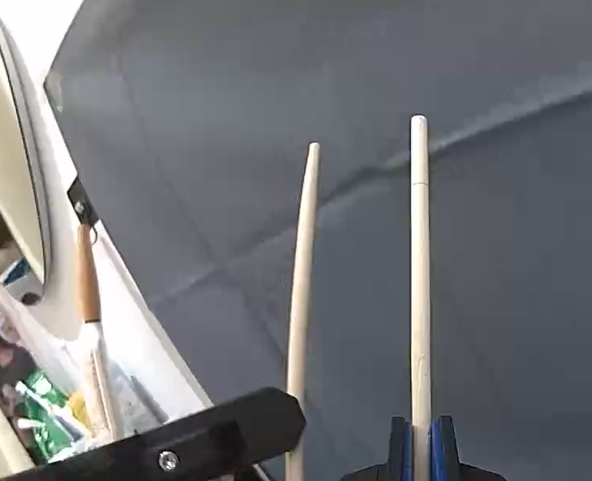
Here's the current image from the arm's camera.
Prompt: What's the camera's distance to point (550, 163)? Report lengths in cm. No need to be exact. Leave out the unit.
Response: 22

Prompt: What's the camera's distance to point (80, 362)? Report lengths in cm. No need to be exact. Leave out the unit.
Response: 54

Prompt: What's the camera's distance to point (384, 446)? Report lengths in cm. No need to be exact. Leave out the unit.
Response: 40

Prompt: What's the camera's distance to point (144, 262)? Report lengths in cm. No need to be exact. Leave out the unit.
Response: 53

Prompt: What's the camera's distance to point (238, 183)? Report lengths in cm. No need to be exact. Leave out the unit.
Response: 38

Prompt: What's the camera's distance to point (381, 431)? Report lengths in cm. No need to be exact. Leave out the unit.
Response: 39

